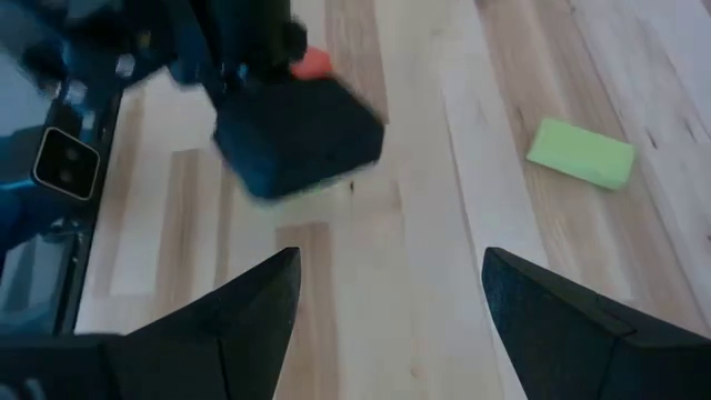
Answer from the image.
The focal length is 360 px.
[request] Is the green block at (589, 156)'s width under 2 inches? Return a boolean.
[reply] True
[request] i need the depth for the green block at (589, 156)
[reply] 9.3 inches
